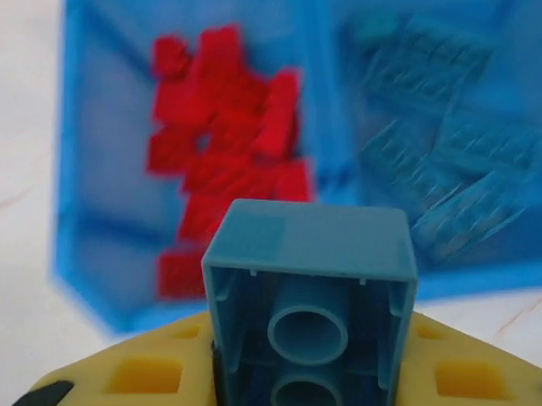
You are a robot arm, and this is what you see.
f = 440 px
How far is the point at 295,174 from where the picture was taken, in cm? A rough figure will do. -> 31 cm
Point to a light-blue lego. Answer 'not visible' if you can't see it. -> 308,257
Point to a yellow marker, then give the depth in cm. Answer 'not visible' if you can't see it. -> not visible
